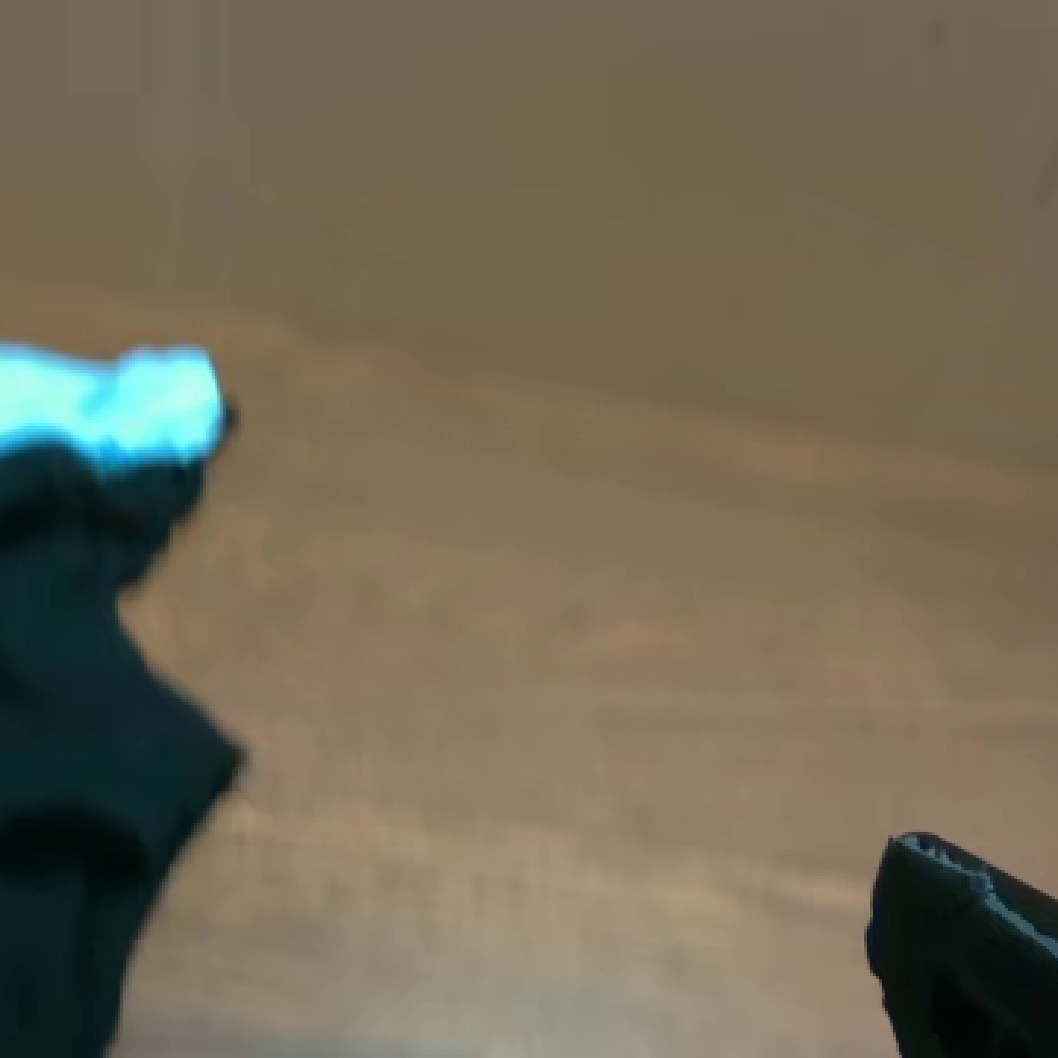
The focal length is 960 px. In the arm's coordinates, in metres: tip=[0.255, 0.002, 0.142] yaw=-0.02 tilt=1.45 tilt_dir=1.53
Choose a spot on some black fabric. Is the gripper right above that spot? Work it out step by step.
Black fabric: pixel (39, 721)
Spot straight below the gripper: below the image
Error right in the image ≈ -0.086 m
Error up in the image ≈ 0.141 m
Image right, in the arm's axes = (cos(yaw), sin(yaw)) = (cos(-0.02), sin(-0.02)) = (1.000, -0.020)
Image up, in the arm's axes = (-sin(yaw), cos(yaw)) = (0.020, 1.000)
Move = error right × image right + error up × image up = -0.086 × (1.000, -0.020) + 0.141 × (0.020, 1.000) = (-0.083, 0.143) m
Goal = tip + move = (0.255, 0.002) + (-0.083, 0.143) = (0.172, 0.145) m
Length of the move = √((-0.083)² + 0.143²) = 0.165 m
Lined up (within 0.02 m)? 0.165 ≥ 0.02, so no
